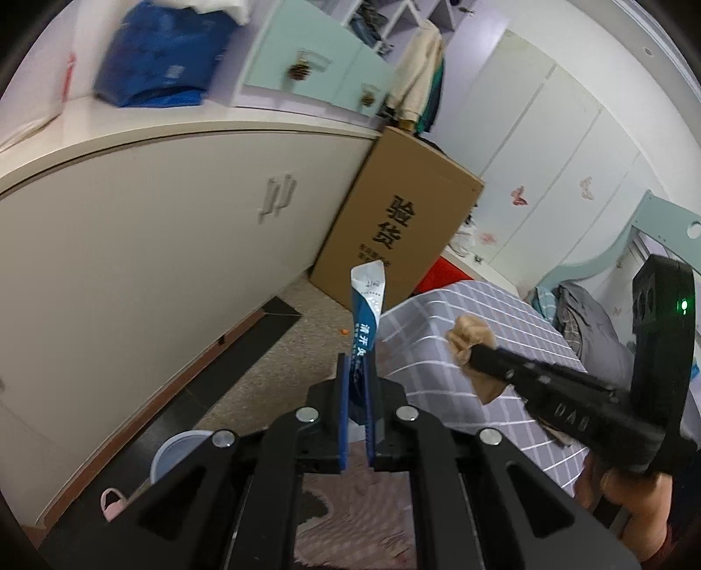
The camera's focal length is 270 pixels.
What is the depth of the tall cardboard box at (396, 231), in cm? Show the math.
True size ≈ 45.3 cm
Edge pixels: (346, 197), (437, 260)
Size in the image = sqrt((437 - 346)^2 + (260 - 197)^2) = 111 px
Depth = focal length * true size / size in the image = 270 * 45.3 / 111 = 110.2 cm
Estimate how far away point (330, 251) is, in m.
1.221
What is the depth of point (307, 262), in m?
1.225
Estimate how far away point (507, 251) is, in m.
1.546
